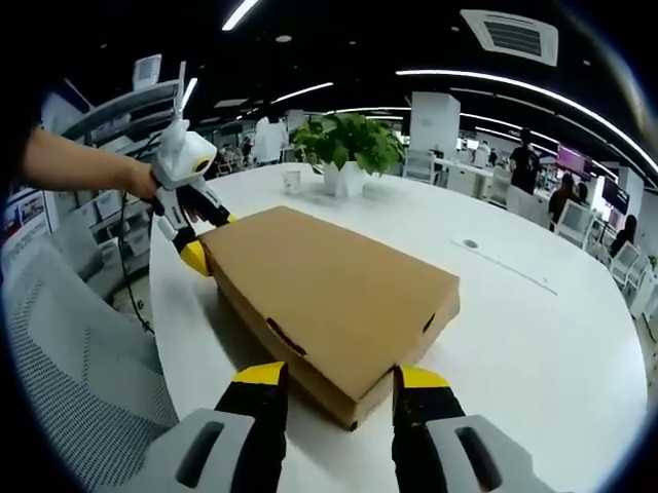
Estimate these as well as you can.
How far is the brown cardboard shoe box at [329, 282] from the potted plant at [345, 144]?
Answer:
55.4 cm
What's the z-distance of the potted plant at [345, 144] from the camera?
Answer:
57.4 cm
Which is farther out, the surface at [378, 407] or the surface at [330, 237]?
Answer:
the surface at [330, 237]
